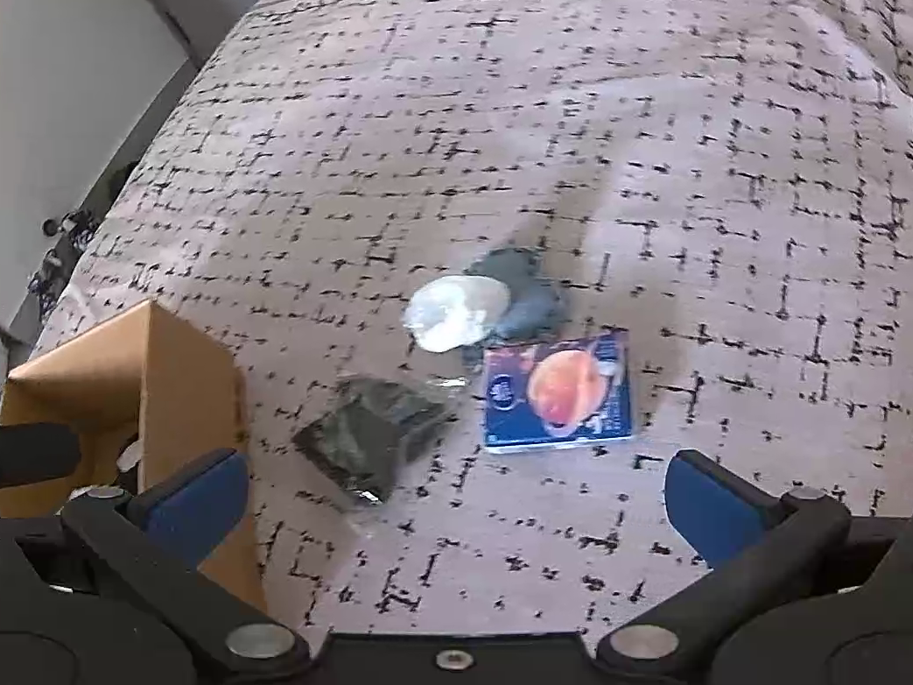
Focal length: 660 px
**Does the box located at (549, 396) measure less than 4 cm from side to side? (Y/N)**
N

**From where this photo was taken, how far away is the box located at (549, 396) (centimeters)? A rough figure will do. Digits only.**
31

